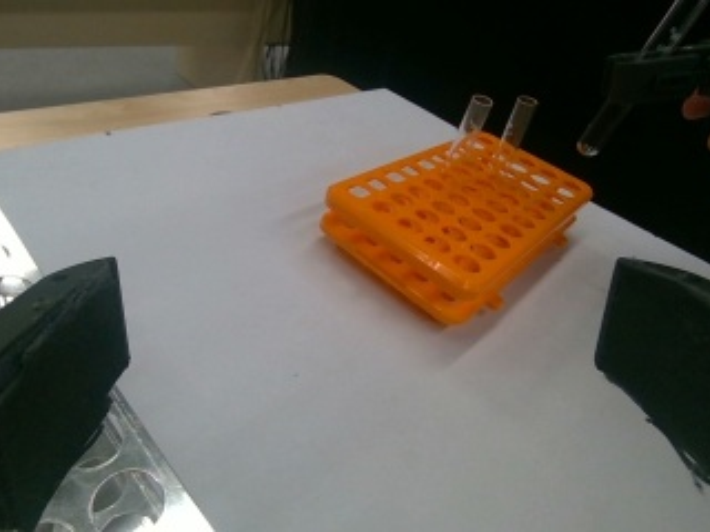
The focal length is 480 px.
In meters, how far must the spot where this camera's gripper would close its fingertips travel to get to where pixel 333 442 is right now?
0.155

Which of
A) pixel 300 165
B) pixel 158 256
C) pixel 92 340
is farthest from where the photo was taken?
pixel 300 165

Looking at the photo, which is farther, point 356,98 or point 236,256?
point 356,98

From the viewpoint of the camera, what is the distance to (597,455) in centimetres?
28.4

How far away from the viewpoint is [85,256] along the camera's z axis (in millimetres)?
286

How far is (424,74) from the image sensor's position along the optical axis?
1.310 meters

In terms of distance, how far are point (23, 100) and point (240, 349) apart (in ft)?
6.327

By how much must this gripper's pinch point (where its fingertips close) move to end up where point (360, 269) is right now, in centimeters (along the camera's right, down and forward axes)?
(0.4, 0.0, 24.1)

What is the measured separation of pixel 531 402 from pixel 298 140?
0.321 meters

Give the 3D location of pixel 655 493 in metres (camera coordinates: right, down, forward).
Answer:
(0.162, 0.123, 0.276)

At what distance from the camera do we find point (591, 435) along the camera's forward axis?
0.294 meters

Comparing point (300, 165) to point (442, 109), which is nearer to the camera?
point (300, 165)

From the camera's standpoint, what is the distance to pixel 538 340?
34.7 centimetres

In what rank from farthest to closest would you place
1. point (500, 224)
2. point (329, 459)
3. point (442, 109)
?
point (442, 109)
point (500, 224)
point (329, 459)

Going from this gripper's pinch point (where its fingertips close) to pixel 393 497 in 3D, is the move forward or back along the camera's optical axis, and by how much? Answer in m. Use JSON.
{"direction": "forward", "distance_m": 0.117}

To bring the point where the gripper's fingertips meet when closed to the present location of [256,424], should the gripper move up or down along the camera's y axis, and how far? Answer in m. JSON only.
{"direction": "down", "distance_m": 0.077}

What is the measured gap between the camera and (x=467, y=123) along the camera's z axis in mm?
361

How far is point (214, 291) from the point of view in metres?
0.296

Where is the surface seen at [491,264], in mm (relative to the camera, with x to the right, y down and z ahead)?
(85, -1, 313)

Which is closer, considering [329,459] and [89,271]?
[89,271]

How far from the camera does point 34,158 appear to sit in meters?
0.345

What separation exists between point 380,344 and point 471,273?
7.0 cm

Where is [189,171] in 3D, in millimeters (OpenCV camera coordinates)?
(-137, -78, 387)

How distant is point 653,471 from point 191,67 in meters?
2.210

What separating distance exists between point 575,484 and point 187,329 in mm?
226

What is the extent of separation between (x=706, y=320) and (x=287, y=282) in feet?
0.861

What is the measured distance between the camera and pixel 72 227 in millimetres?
302
